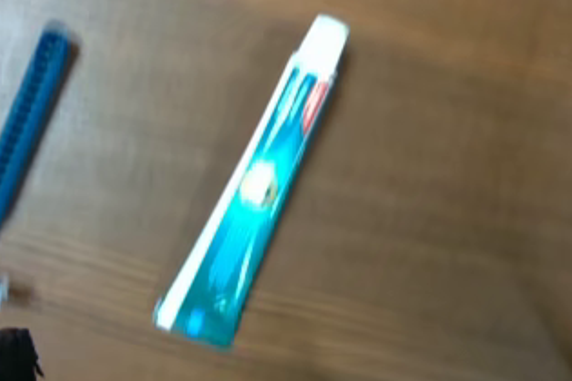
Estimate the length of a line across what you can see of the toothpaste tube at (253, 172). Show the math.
Real size ≈ 14.2 cm
Edge pixels: (189, 336), (312, 23)
Size in the image = √((312 - 189)² + (336 - 23)²) = 336 px
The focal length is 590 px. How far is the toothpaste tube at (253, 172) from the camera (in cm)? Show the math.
Distance = focal length · real size / size in the image = 590 · 14.2 / 336 = 24.9 cm
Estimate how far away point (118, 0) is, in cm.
25.6
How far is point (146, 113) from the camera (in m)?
0.255
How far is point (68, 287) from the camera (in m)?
0.246
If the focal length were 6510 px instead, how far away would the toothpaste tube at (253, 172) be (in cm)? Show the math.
Distance = focal length · real size / size in the image = 6510 · 14.2 / 336 = 275.1 cm
